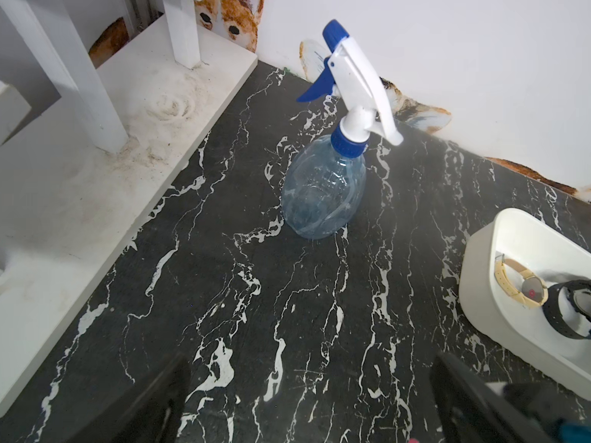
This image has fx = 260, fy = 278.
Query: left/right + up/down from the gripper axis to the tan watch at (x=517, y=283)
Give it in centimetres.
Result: Right: 29.0 centimetres, down: 14.9 centimetres.
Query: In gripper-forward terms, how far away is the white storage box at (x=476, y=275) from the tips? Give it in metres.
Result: Roughly 0.183 metres.
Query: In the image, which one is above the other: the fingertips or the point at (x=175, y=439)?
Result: The fingertips.
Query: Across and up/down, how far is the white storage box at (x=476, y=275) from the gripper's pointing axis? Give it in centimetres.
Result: Right: 19.7 centimetres, down: 10.5 centimetres.
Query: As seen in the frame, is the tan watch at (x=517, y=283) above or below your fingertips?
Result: Above.
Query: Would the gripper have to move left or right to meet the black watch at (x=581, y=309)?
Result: Right.
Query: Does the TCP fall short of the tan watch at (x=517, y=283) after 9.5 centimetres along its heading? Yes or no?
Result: Yes.
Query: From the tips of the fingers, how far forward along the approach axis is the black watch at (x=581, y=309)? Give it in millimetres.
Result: Roughly 183 millimetres.
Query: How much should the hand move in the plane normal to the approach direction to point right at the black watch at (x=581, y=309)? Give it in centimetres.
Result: Right: 34.8 centimetres, down: 15.6 centimetres.
